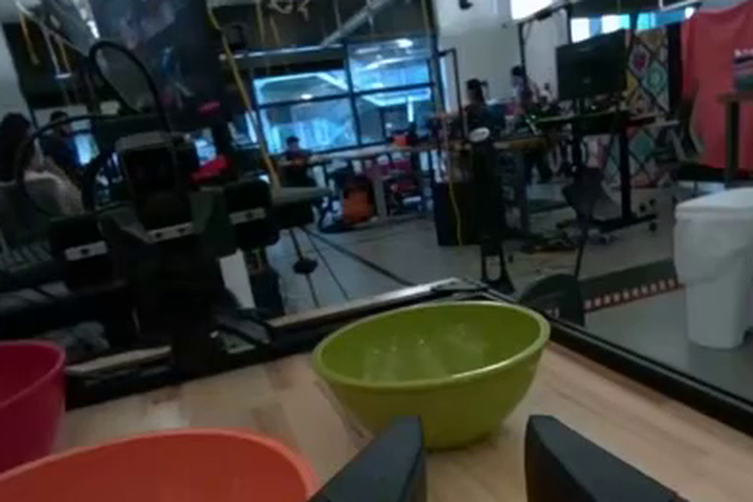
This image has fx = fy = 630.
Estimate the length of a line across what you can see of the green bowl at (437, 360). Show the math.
Actual span ≈ 15.1 cm
Edges: (323, 376), (533, 376)
Apparent span = 533 − 323 = 210 px
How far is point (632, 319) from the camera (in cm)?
318.3
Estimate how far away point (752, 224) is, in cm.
251.4
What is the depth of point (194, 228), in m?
0.543
